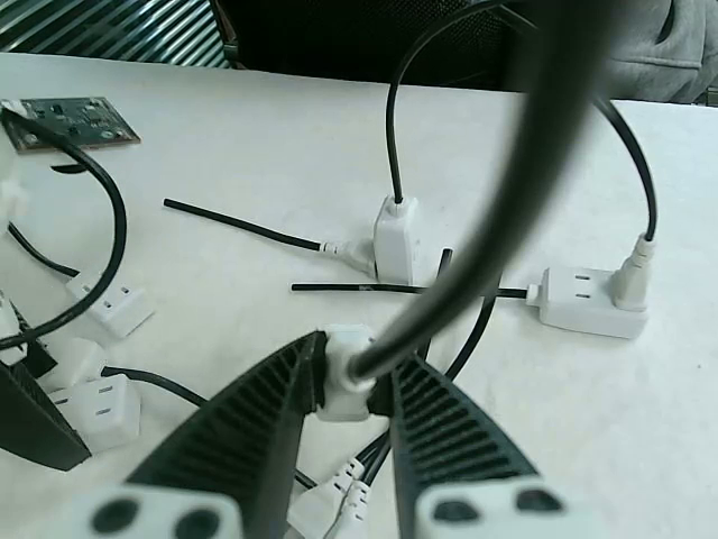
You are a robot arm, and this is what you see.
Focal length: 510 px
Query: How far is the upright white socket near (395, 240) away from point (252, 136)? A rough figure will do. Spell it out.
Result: two hundred two millimetres
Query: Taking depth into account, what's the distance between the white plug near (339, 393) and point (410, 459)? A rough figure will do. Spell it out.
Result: thirty-nine millimetres
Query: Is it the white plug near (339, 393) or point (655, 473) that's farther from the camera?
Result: point (655, 473)
